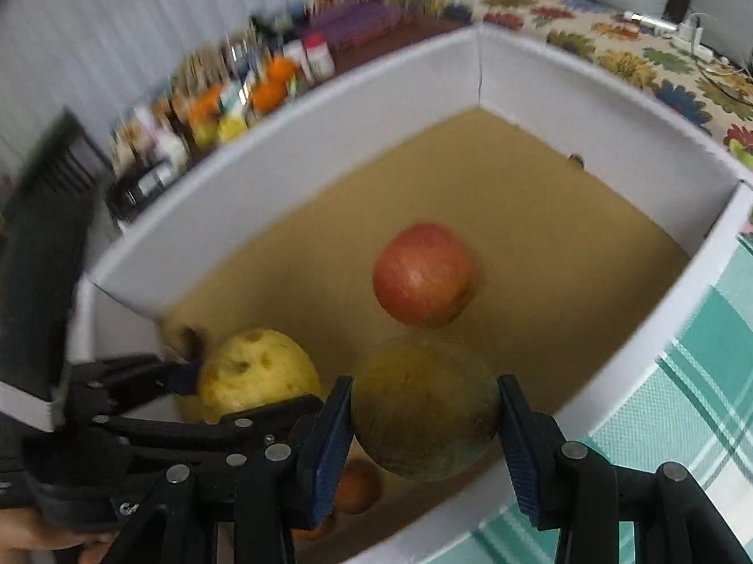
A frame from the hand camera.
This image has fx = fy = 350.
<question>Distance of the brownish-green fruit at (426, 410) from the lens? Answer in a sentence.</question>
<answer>Along the camera's viewing axis, the brownish-green fruit at (426, 410) is 9.7 cm out.</answer>
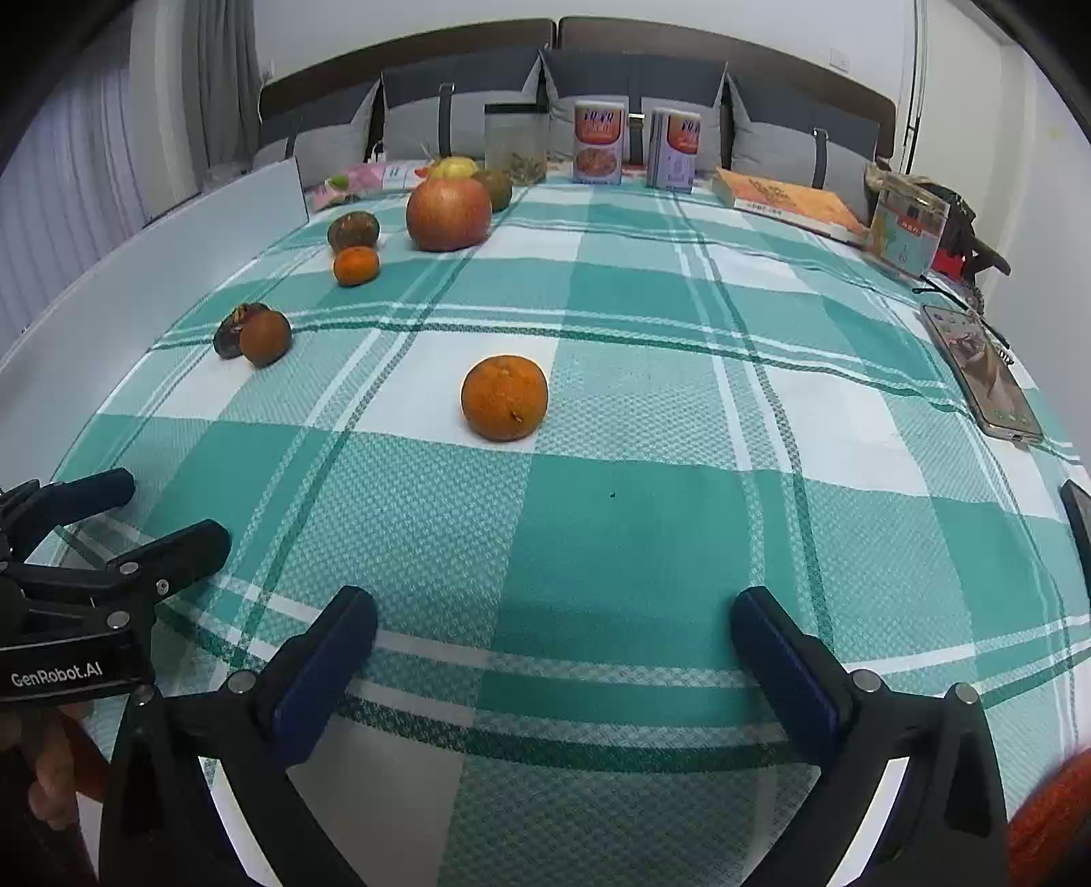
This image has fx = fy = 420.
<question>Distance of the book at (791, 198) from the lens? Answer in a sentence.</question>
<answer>Along the camera's viewing axis, the book at (791, 198) is 42.0 cm out.</answer>
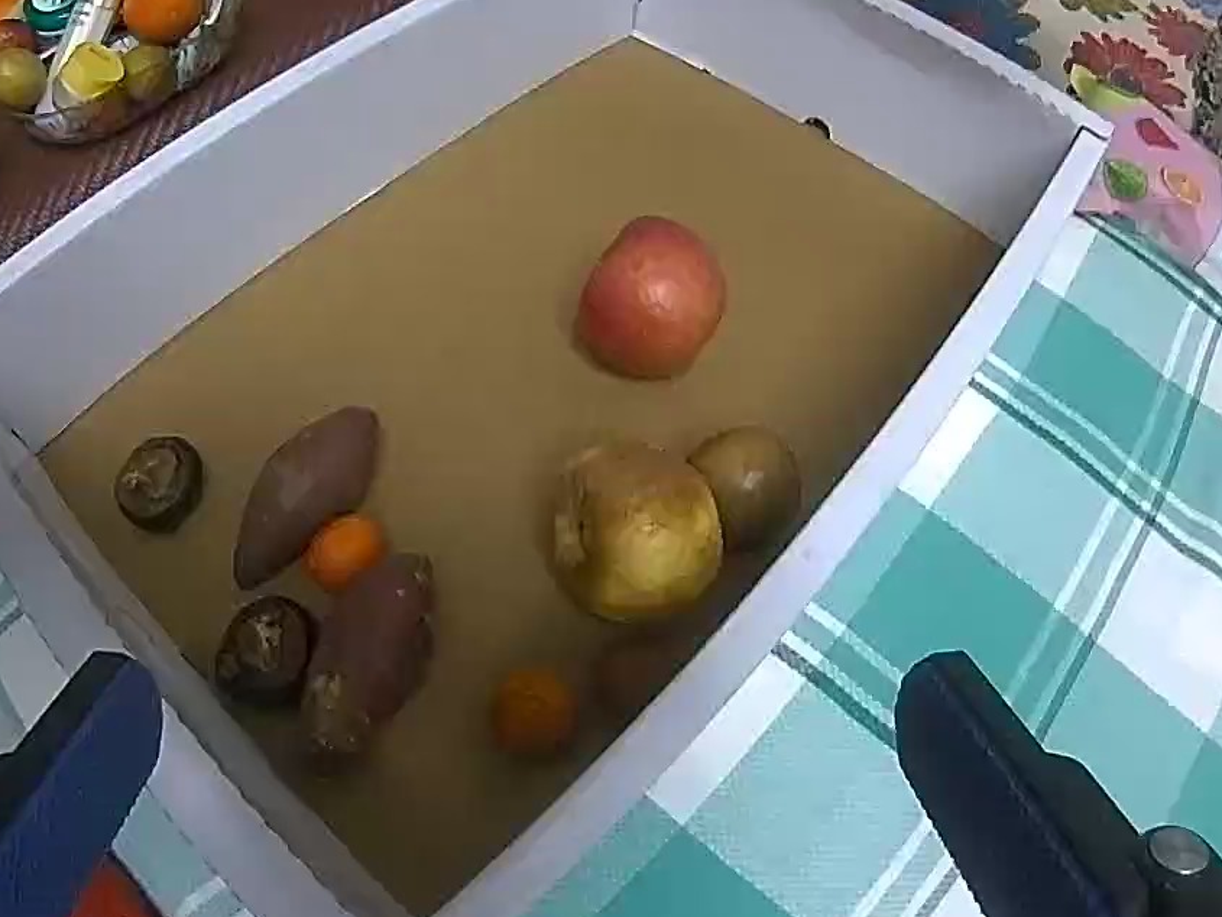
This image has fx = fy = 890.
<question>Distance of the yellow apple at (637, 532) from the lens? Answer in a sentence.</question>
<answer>Along the camera's viewing axis, the yellow apple at (637, 532) is 30.3 cm out.</answer>
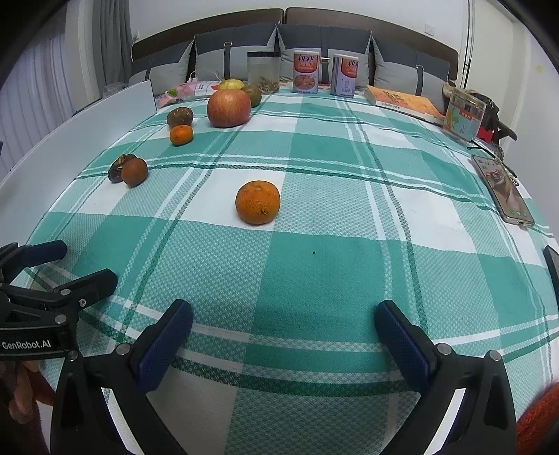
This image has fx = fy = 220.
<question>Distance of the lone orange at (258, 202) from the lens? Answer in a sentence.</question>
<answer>Along the camera's viewing axis, the lone orange at (258, 202) is 14.0 cm out.</answer>
